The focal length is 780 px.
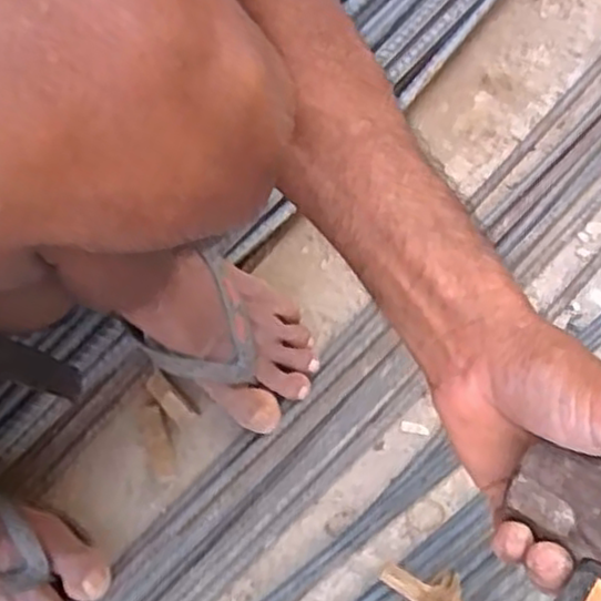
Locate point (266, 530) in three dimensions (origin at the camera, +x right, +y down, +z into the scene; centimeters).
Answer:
(-2.5, 17.8, 61.2)

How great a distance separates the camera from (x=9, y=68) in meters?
0.185

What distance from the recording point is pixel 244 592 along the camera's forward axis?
0.619 meters

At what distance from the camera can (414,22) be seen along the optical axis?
27.04 inches

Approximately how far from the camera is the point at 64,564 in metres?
0.612

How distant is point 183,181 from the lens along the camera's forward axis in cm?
21.5

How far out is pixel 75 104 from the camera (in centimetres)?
19.3

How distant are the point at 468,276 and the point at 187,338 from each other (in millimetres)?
310

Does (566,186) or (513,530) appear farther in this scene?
(566,186)

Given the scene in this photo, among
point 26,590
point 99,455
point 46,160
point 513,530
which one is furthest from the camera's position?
point 99,455

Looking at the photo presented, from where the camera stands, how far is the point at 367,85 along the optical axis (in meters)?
0.361

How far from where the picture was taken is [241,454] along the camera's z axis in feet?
2.118

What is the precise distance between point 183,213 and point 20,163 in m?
0.047

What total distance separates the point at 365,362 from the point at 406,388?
4.2 centimetres

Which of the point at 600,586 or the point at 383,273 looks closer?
the point at 600,586

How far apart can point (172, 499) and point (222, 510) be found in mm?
51

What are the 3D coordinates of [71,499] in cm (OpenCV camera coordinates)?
(-18.8, 16.5, 66.7)

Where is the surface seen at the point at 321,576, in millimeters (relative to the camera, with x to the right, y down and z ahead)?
(16, 209, 594)

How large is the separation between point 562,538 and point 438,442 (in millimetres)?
303

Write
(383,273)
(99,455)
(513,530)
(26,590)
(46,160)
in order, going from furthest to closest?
(99,455) > (26,590) > (383,273) > (513,530) > (46,160)

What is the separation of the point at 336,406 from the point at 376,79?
1.092 ft

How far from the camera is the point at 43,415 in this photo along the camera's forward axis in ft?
2.156

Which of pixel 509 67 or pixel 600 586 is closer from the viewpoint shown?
pixel 600 586
